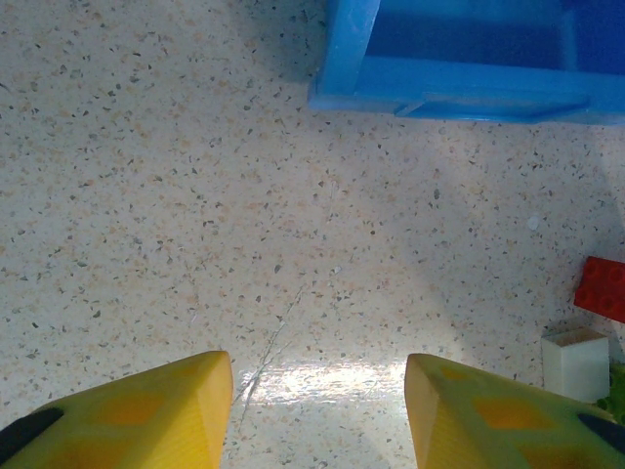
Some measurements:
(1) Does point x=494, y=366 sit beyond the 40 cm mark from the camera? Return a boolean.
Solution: false
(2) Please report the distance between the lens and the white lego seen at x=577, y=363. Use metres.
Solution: 0.218 m
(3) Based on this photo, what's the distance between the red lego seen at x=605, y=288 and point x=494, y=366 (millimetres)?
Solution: 76 mm
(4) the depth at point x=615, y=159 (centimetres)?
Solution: 22.3 cm
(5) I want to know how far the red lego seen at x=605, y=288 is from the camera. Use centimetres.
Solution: 21.2 cm
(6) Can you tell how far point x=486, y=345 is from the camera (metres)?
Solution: 0.224 m
